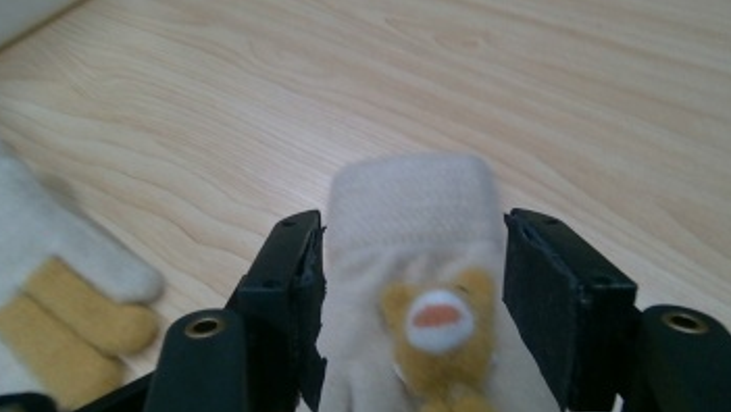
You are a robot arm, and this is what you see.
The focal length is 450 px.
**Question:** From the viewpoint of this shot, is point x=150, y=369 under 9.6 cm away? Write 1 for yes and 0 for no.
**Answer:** 0

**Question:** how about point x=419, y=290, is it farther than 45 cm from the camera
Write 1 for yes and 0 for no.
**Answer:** 0

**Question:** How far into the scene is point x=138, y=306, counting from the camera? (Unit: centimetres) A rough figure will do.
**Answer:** 19 cm.

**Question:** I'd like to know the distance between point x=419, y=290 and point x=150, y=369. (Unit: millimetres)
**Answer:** 115 mm.

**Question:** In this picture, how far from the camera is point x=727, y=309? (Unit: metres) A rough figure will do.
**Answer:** 0.17 m.

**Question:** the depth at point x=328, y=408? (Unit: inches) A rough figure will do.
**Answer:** 7 in.

